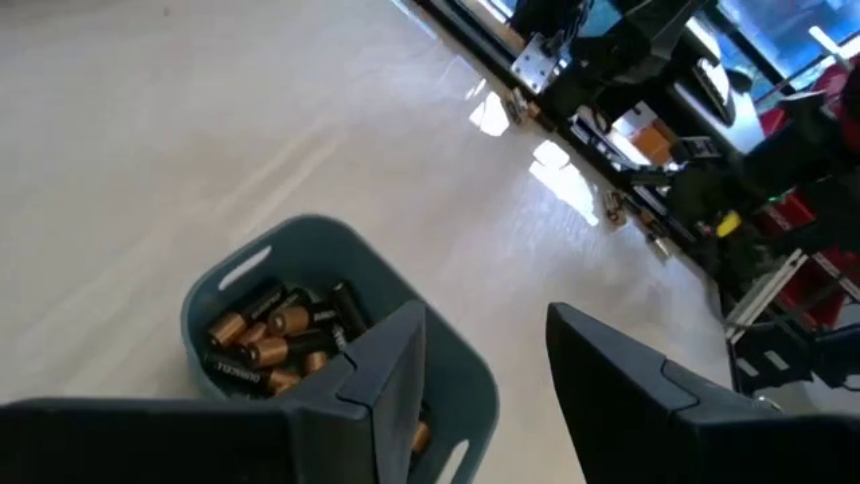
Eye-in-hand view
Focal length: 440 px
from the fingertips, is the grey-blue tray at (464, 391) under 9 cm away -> No.
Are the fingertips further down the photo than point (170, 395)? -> No.
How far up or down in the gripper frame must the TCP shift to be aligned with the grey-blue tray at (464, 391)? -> Down by 10.9 cm.
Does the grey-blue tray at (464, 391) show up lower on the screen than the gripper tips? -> Yes.
